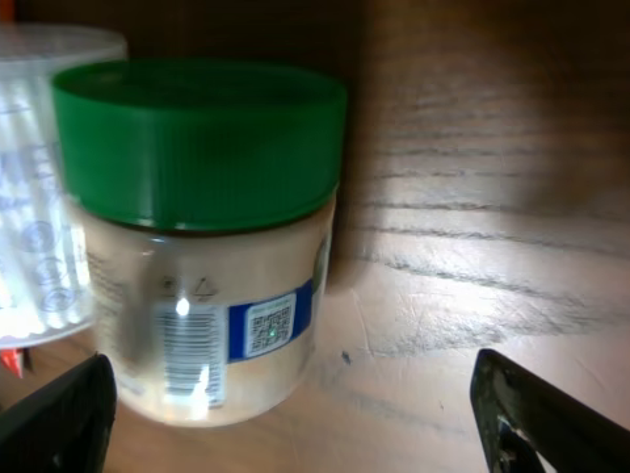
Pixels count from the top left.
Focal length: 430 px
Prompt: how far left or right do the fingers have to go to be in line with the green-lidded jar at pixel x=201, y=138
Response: Left 0.6 inches

